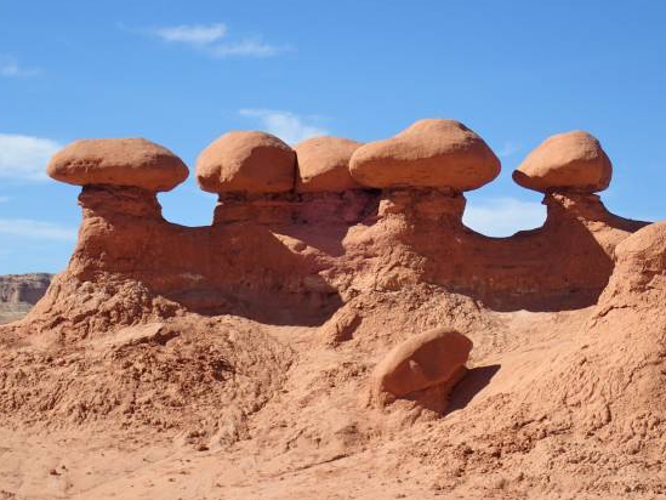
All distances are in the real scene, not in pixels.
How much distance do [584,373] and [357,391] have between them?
304 centimetres

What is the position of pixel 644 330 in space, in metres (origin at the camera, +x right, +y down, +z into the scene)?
(2.92, 0.76, 10.66)

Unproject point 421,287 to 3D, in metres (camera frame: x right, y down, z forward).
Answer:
(1.16, 0.48, 14.83)

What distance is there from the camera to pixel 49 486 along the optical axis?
11628 mm

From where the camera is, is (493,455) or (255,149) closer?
(493,455)

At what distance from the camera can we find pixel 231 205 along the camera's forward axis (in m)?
16.0

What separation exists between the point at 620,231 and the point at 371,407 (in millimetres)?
4979

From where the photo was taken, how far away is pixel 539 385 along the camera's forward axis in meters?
11.0

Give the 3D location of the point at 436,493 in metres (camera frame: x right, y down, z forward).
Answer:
(0.90, 2.12, 9.92)

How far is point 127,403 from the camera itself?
13.2 m

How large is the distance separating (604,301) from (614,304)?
195mm

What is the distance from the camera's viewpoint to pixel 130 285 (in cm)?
1505

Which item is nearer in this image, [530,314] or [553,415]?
[553,415]

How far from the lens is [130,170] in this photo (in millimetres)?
14986

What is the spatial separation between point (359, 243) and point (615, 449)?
19.9 feet

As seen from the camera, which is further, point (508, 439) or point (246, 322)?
point (246, 322)

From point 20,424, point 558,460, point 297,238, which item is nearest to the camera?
point 558,460

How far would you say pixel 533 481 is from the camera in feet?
32.0

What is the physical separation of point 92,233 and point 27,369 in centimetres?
208

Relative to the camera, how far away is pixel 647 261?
1084cm

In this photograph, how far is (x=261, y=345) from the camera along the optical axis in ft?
47.3

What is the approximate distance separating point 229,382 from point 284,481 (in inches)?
108

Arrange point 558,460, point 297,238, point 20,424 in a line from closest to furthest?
point 558,460, point 20,424, point 297,238
